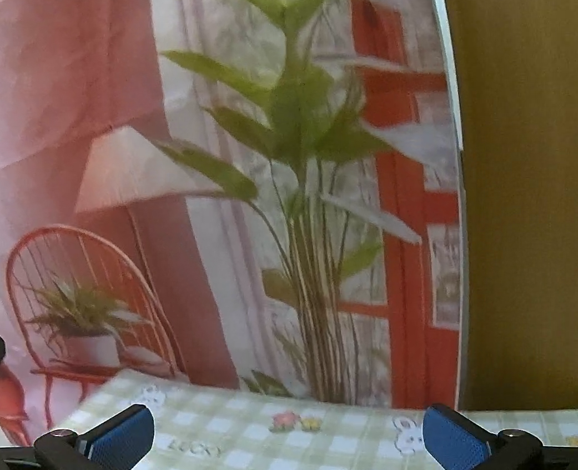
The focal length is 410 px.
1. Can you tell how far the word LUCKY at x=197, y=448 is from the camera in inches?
Roughly 20.8 inches
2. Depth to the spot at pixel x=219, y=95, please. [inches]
Roughly 21.9 inches
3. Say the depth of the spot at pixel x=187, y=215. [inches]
Roughly 24.6 inches
